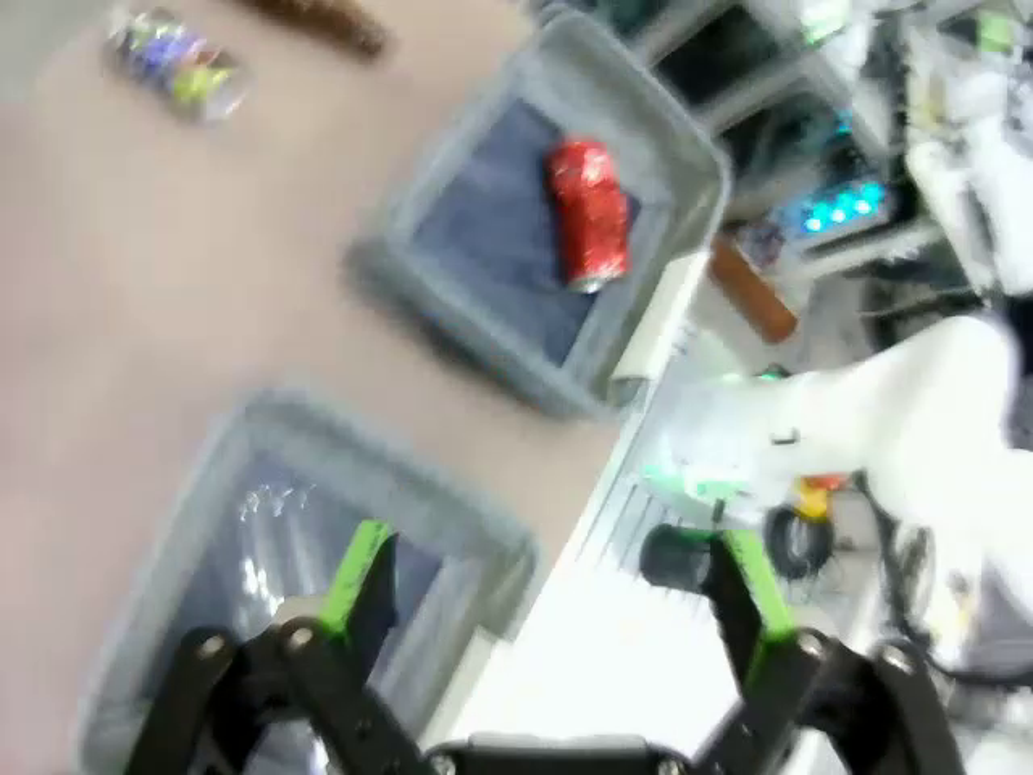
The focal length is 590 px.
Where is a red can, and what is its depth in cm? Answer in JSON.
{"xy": [586, 186], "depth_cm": 46.5}
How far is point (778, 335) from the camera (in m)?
1.837
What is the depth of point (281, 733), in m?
0.352
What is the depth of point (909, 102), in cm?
124.1
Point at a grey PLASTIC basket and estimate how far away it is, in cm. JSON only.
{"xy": [575, 73], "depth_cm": 46.9}
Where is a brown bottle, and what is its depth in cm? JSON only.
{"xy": [339, 28], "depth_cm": 39.1}
